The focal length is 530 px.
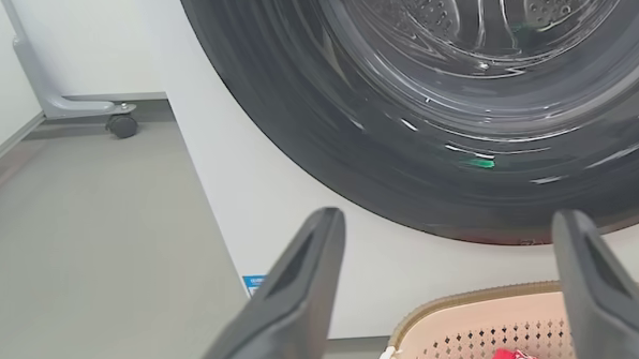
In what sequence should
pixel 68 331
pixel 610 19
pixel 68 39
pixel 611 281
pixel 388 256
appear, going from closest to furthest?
pixel 611 281, pixel 610 19, pixel 388 256, pixel 68 331, pixel 68 39

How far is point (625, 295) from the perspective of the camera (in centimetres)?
6.8

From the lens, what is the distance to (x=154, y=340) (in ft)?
2.420

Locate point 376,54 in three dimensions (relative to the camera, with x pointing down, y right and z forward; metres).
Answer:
(-0.110, 0.050, 0.459)

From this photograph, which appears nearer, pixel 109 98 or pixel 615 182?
pixel 615 182

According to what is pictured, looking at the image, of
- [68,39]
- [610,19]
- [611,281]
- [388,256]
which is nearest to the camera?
[611,281]

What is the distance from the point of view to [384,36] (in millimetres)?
458

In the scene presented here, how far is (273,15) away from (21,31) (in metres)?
0.906

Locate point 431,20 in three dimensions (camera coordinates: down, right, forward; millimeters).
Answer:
(-142, 98, 454)

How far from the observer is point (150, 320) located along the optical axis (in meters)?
0.769

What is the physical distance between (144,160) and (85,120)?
0.742 feet

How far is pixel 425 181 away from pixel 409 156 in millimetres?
26

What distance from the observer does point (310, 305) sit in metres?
0.083

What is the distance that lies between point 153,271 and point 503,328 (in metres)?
0.545

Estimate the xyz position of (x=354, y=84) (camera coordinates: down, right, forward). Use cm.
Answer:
(-8.0, 3.0, 44.3)

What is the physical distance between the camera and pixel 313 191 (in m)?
0.525

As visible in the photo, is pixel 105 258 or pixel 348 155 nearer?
pixel 348 155

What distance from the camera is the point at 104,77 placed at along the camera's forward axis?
117.6cm

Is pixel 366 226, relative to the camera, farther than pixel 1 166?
No

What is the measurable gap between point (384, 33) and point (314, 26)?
65 mm

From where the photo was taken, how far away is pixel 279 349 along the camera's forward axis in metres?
0.075

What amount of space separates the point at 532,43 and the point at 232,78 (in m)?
0.258

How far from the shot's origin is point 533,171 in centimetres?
42.2
